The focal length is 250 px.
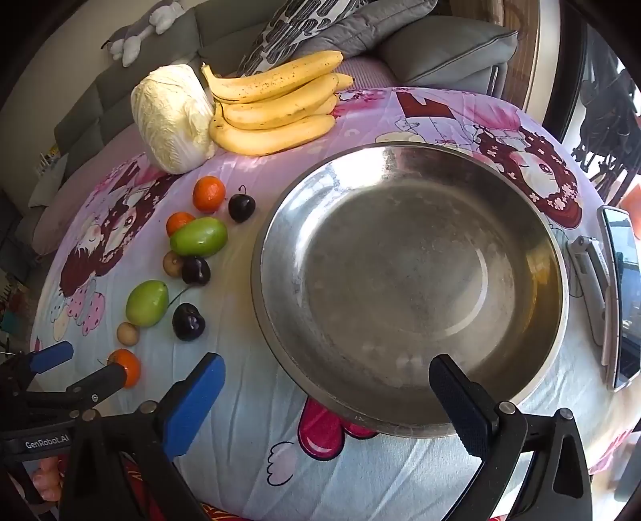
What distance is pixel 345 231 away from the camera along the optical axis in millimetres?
200

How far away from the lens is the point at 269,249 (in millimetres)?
170

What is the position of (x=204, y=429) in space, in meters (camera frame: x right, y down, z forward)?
(-0.088, 0.107, 0.141)

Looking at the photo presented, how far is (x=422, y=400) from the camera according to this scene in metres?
0.13

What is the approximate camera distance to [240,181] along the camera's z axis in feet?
0.85

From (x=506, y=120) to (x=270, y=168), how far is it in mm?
375

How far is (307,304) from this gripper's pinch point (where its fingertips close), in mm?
51

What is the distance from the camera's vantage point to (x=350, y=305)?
171 millimetres

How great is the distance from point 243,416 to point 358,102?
16.98 inches

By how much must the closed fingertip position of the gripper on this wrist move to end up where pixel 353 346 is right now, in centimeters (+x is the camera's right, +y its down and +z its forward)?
(1.7, 0.5, 2.8)

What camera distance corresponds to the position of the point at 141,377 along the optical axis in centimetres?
16.8

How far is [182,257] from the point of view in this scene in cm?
20.2

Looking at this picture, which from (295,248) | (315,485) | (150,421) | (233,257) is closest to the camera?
(150,421)

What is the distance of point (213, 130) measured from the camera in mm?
258

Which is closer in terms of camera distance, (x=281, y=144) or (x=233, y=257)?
(x=233, y=257)

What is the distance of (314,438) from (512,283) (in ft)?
0.60

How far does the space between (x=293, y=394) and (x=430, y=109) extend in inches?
15.90

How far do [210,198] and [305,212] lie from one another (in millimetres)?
109

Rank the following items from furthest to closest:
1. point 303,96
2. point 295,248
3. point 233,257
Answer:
point 303,96
point 233,257
point 295,248

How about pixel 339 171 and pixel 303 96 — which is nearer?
pixel 339 171

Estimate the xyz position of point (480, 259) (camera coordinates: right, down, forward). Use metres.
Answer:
(0.123, -0.018, 0.168)

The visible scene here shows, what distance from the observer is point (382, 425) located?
105 mm

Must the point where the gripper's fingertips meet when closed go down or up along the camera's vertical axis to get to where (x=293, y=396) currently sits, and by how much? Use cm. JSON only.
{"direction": "down", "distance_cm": 3.6}

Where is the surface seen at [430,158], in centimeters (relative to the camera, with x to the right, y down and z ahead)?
(9.8, -11.6, 19.3)

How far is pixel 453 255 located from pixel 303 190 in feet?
0.43

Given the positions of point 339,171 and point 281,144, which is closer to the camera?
point 339,171

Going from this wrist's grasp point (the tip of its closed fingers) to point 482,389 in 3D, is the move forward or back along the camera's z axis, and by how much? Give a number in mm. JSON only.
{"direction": "back", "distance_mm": 59}
